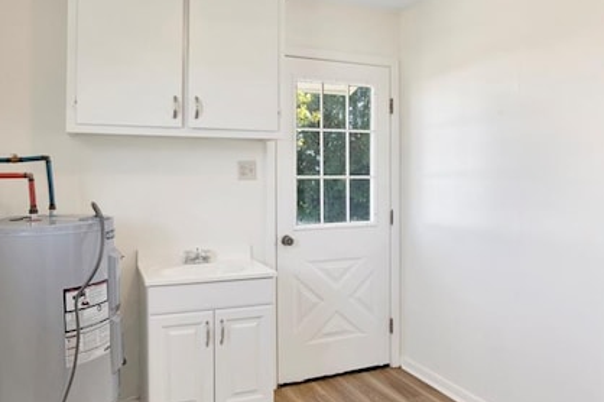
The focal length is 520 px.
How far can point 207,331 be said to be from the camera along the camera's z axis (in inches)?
102

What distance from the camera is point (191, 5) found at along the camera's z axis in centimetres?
254

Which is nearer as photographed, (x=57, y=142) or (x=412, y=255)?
(x=57, y=142)

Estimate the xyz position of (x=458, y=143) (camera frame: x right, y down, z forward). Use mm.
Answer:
(905, -330, 2941)

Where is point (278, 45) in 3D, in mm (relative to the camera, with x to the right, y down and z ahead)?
(-126, -832, 2732)

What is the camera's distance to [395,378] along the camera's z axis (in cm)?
337

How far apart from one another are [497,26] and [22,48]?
2.43 metres

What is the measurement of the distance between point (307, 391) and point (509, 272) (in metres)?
1.39

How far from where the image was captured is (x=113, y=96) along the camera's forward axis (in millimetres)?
2442

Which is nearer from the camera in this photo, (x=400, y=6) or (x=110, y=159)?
(x=110, y=159)

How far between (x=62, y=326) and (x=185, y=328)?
63 cm

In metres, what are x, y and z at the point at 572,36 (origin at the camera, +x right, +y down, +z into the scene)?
(1.21, -0.73, 2.22)

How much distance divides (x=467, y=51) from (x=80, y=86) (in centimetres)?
203

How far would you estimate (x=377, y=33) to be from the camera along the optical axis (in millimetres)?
3386

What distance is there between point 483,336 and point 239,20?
83.6 inches

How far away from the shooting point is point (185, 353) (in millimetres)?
2555

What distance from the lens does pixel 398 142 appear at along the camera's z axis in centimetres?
345

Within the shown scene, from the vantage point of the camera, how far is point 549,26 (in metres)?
2.34

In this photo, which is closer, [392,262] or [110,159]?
[110,159]

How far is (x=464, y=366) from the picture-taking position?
299 cm

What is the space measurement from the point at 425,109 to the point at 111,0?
6.19 feet
